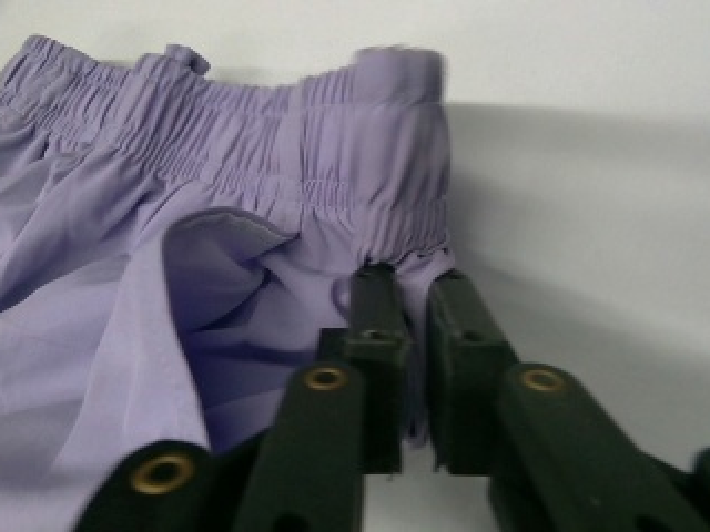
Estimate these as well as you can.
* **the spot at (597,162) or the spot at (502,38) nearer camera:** the spot at (597,162)
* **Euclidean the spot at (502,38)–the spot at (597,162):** 5.2 centimeters
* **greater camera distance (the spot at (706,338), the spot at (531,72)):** the spot at (531,72)
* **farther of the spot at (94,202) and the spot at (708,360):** the spot at (94,202)
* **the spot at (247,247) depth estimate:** 13.5 centimeters
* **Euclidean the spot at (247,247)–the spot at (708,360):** 10.9 centimeters
